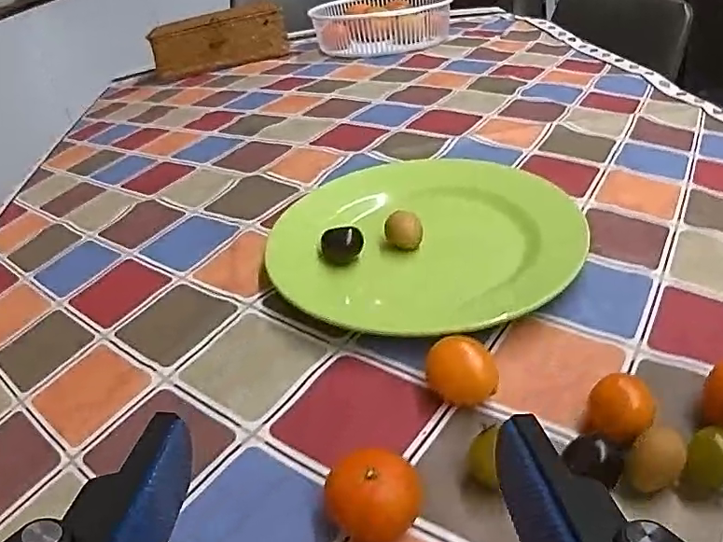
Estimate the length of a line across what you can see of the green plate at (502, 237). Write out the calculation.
Real size ≈ 21.6 cm
Opposite edges: (266, 247), (588, 247)
Size in the image = 588 − 266 = 322 px
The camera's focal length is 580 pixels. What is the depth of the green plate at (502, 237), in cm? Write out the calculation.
Distance from the camera = focal length × real size / size in the image = 580 × 21.6 / 322 = 38.9 cm
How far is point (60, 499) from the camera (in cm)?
25.9
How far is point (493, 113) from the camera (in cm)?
61.5
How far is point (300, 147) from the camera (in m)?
0.597
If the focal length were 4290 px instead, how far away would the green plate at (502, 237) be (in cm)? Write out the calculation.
Distance from the camera = focal length × real size / size in the image = 4290 × 21.6 / 322 = 287.8 cm
